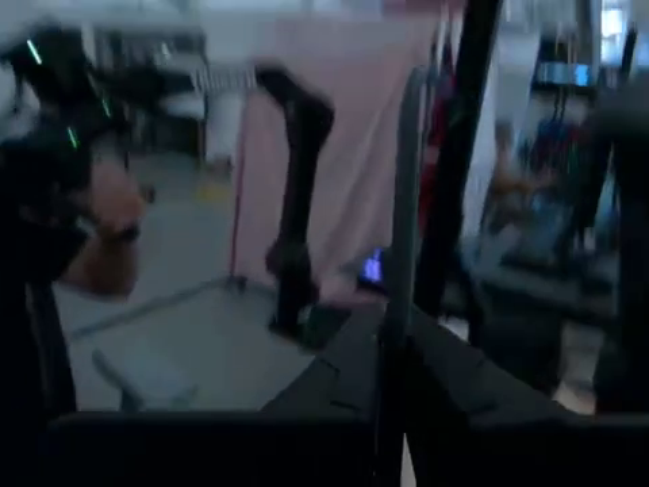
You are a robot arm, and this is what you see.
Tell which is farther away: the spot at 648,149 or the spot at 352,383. The spot at 648,149
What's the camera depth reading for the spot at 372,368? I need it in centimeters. 7.1 cm
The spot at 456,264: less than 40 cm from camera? No
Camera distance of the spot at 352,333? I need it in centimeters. 8.5 cm
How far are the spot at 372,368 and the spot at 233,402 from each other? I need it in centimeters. 184.4 cm
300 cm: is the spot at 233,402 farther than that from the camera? No
